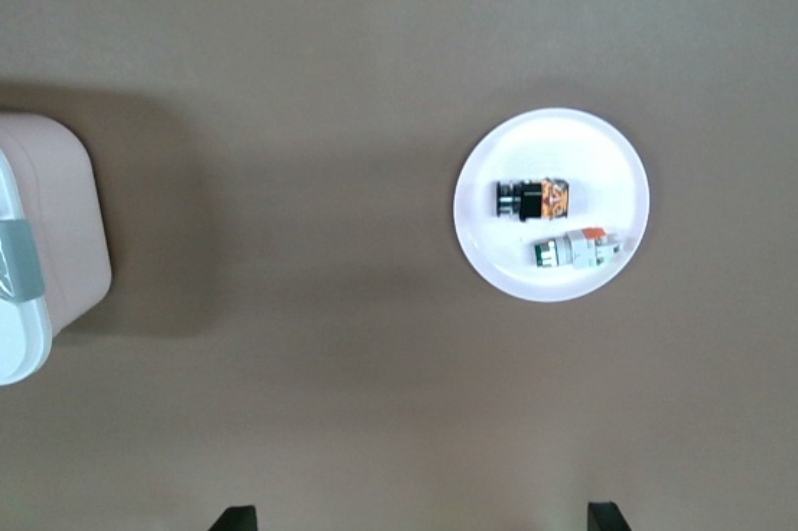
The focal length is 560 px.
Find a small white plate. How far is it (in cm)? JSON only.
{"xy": [573, 146], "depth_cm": 52.1}
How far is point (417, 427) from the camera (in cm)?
65.2
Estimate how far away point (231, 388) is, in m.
0.645
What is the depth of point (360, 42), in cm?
50.0
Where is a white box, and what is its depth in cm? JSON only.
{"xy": [44, 175], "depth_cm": 47.2}
